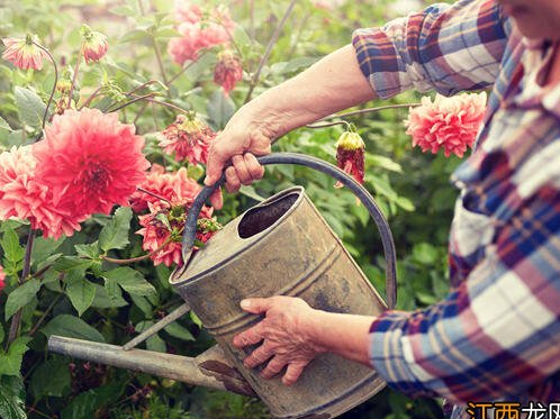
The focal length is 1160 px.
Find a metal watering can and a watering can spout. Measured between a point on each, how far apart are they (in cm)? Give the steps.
Metal watering can: at (264, 271), depth: about 132.7 cm
Watering can spout: at (160, 363), depth: about 144.2 cm
Difference in the image plane: about 17.4 cm
Depth difference = 144.2 - 132.7 = 11.5 cm
Total distance = sqrt(difference in the image plane^2 + depth difference^2) = sqrt(17.4^2 + 11.5^2) = 20.9 cm
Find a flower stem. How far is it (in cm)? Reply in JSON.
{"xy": [23, 279], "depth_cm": 149.5}
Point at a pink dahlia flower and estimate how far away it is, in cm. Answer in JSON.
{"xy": [90, 162], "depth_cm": 132.1}
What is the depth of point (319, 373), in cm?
138.3
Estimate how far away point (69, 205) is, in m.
1.34
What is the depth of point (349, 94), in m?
1.50
